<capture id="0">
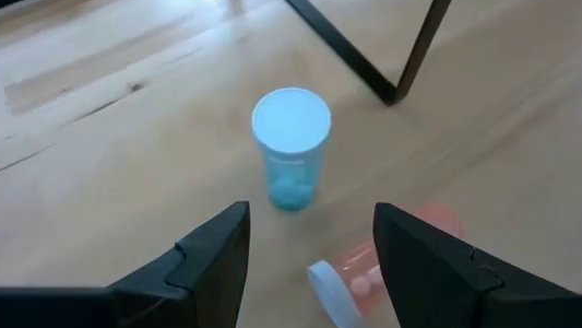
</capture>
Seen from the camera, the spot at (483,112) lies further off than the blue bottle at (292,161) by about 73 millimeters.
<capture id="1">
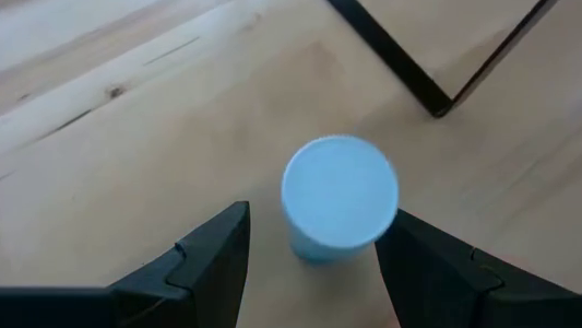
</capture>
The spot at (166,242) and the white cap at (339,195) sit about 84 millimeters from each other.
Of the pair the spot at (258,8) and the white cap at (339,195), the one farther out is the spot at (258,8).
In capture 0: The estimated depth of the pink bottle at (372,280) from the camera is 153 millimeters.
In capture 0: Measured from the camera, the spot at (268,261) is 157 millimeters away.
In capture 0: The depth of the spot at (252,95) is 195 millimeters.
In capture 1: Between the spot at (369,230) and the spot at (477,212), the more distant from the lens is the spot at (477,212).
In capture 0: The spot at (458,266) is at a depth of 68 millimeters.
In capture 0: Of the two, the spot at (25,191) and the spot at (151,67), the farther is the spot at (151,67).
